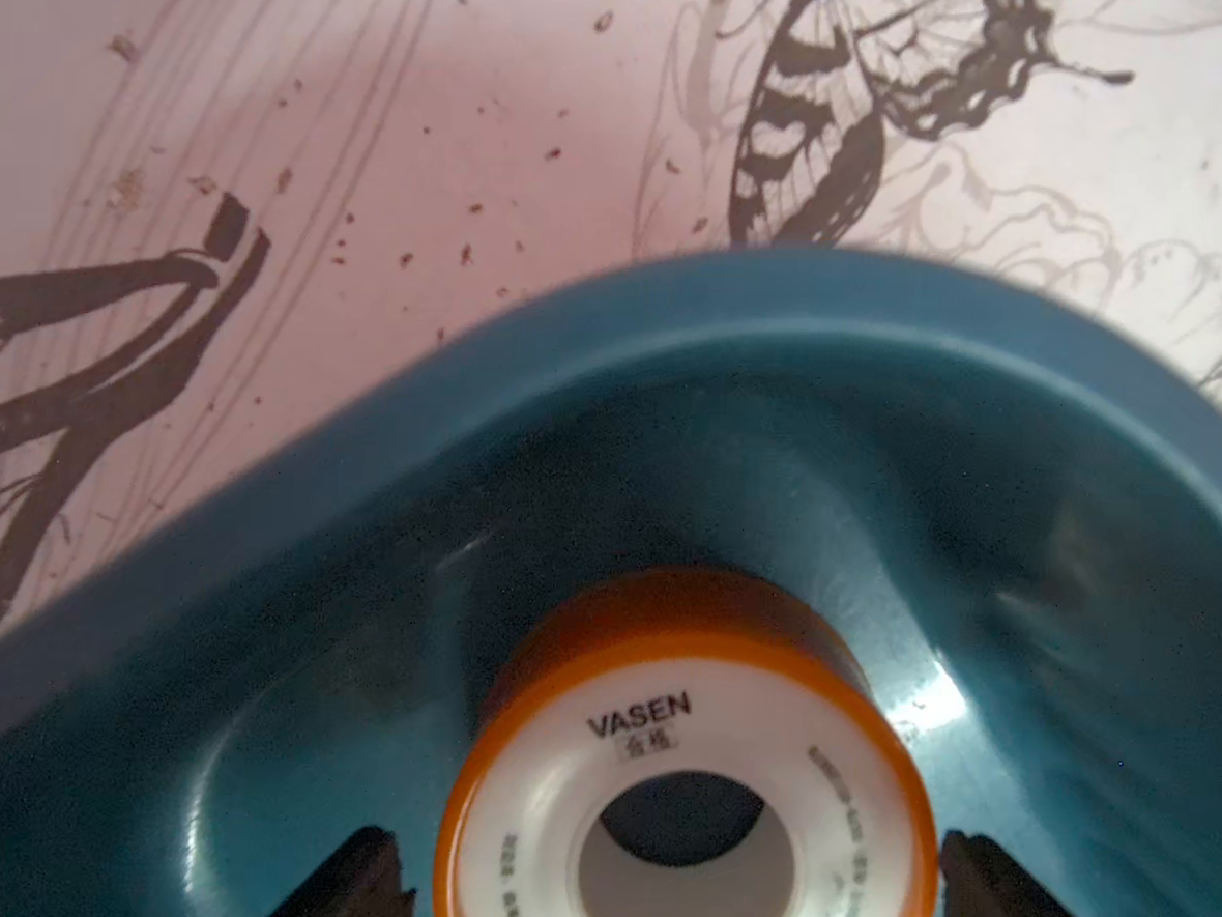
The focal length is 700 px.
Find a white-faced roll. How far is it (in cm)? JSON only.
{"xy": [699, 840], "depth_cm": 11.7}
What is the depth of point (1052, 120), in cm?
10.5
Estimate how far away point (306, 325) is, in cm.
10.5
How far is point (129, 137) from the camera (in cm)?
9.9
